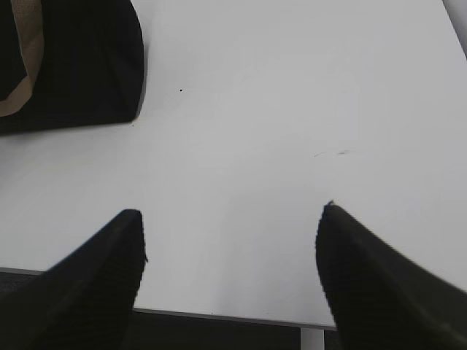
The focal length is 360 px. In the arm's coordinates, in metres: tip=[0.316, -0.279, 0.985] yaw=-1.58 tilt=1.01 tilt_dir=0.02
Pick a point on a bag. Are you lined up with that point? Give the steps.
Bag: at (81, 59)
Where the gripper would land if lowered vertically: (238, 336)
Error right in the picture ≈ -0.157 m
Error up in the picture ≈ 0.254 m
Picture right, in the arm's axes = (cos(yaw), sin(yaw)) = (cos(-1.58), sin(-1.58)) = (-0.009, -1.000)
Picture up, in the arm's axes = (-sin(yaw), cos(yaw)) = (1.000, -0.009)
Move = error right · picture right + error up · picture up = -0.157 · (-0.009, -1.000) + 0.254 · (1.000, -0.009) = (0.255, 0.155) m
Target = tip + move = (0.316, -0.279) + (0.255, 0.155) = (0.571, -0.124) m
Length of the move = √(0.255² + 0.155²) = 0.298 m
Lined up (within 0.02 m)? 0.298 ≥ 0.02, so no
